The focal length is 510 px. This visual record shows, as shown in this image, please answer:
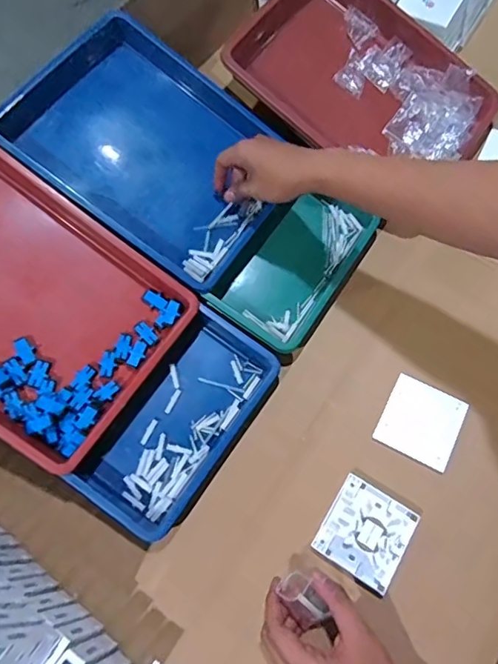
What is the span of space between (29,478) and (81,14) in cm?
243.8

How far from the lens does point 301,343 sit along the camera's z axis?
627 millimetres

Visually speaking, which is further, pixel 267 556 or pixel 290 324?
pixel 290 324

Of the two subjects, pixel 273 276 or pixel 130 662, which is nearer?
pixel 130 662

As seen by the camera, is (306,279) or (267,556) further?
(306,279)

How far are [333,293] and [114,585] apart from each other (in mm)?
404

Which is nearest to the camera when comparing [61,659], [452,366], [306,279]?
[61,659]

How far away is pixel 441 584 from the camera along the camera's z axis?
539 millimetres

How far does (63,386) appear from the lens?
598mm

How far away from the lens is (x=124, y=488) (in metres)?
0.597

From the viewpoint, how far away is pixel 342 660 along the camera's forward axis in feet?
1.538

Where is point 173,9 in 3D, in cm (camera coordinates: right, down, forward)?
(-11.8, -50.4, 76.5)

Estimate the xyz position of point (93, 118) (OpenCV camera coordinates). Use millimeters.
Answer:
(-195, -271, 642)

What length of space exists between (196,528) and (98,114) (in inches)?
20.25

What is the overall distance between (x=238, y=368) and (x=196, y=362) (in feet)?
0.169

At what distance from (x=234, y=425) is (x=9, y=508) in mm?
267

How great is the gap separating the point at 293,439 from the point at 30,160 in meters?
0.446

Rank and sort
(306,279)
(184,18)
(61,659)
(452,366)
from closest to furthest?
(61,659) → (452,366) → (306,279) → (184,18)

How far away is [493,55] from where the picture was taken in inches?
38.70

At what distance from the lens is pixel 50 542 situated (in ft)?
1.973

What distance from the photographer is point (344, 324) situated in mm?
641

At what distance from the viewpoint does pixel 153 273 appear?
61.0 centimetres

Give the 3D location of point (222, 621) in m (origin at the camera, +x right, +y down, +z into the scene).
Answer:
(-0.024, 0.298, 0.562)
